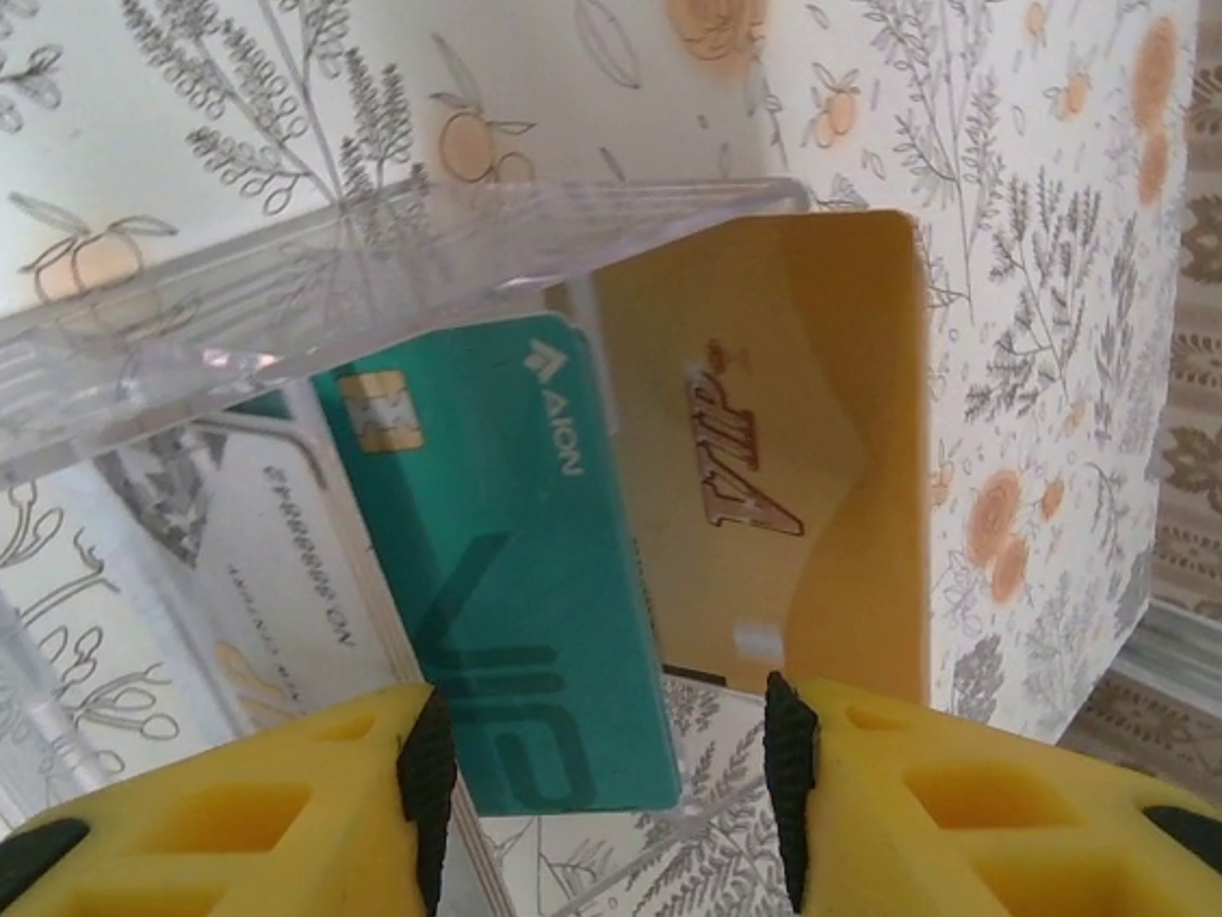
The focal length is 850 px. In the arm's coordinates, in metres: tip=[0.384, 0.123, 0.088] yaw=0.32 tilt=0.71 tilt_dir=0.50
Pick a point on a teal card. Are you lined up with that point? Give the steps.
Teal card: at (471, 432)
Where the gripper would land if lowered straight down: (464, 609)
Offset right in the picture: about 0.000 m
Offset up in the picture: about 0.028 m
Picture right, in the arm's axes = (cos(yaw), sin(yaw)) = (cos(0.32), sin(0.32)) = (0.949, 0.315)
Picture up, in the arm's axes = (-sin(yaw), cos(yaw)) = (-0.315, 0.949)
Move = offset right * picture right + offset up * picture up = 0.000 * (0.949, 0.315) + 0.028 * (-0.315, 0.949) = (-0.009, 0.027) m
New position = tip + move = (0.384, 0.123) + (-0.009, 0.027) = (0.375, 0.150) m
Distance to move = sqrt((-0.009)^2 + 0.027^2) = 0.028 m
Lined up (within 0.02 m)? 0.028 >= 0.02, so no
